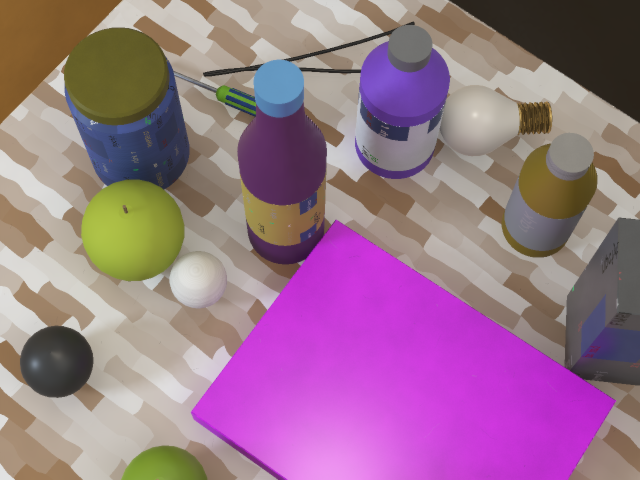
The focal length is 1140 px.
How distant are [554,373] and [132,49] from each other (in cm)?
37.9

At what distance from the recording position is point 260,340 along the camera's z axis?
0.830 meters

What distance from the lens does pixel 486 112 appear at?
2.850ft

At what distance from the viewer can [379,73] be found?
0.802m

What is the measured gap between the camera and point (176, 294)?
0.841 m

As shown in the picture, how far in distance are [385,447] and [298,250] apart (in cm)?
16.1

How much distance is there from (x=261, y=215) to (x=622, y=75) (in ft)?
2.219

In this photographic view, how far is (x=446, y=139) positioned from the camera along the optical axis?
890mm

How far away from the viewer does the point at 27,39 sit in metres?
1.261

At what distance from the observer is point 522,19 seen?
1365 mm

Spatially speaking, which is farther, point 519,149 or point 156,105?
point 519,149

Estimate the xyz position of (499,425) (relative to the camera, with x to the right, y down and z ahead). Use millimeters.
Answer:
(127, 132, 809)

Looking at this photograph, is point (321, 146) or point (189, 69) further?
point (189, 69)

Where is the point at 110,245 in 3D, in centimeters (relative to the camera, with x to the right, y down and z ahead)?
(-15.0, 0.4, 81.7)

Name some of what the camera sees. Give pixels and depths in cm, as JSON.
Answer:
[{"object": "bottle", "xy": [550, 196], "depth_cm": 79.3}, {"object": "jar", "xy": [127, 107], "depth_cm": 77.9}]

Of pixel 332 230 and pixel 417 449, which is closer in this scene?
pixel 417 449

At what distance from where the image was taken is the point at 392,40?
77.9 centimetres

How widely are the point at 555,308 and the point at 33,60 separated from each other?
711 millimetres
